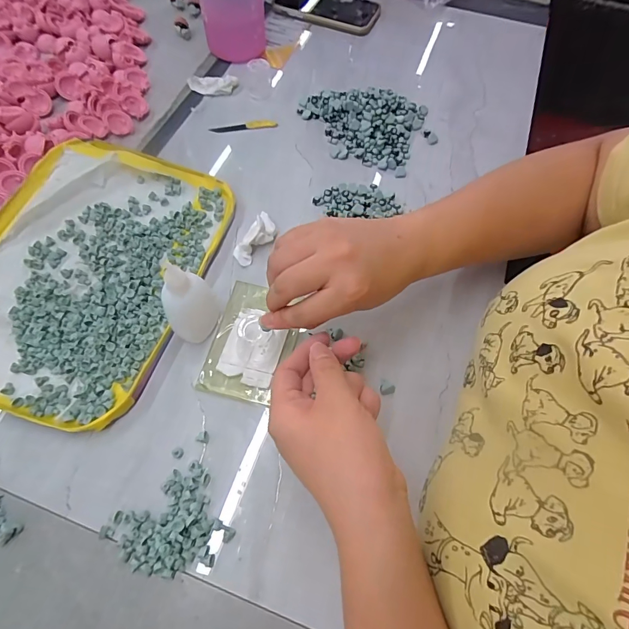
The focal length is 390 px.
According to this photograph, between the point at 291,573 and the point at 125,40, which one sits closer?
the point at 291,573

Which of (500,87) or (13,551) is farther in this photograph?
(500,87)

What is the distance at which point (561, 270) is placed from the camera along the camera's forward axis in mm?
249

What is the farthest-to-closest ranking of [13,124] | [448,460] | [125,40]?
[125,40] → [13,124] → [448,460]

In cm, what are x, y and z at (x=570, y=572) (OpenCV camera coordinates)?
(10.7, 10.7, 16.2)

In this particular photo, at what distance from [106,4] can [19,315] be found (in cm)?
49.3

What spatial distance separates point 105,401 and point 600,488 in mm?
322

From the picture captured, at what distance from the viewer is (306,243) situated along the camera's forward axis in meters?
0.261

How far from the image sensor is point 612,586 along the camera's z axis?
0.151 metres

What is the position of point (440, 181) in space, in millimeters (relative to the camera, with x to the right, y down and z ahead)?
(143, -150, 442)

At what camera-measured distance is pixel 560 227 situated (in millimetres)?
320

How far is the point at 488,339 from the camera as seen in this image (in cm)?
27.1

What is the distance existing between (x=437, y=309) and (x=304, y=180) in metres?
0.210

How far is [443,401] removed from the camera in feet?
1.069

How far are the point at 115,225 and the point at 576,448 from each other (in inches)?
16.11

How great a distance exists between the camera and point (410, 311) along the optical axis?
0.362m

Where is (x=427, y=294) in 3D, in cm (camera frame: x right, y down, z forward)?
(10.5, -1.9, 36.5)

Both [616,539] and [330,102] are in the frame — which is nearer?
[616,539]

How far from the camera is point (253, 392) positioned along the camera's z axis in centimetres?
32.2

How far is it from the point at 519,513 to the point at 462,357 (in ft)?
0.544

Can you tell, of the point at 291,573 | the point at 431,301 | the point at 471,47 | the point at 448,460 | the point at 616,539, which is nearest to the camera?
the point at 616,539

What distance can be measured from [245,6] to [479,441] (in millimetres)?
550

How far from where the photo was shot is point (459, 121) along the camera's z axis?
0.491 metres
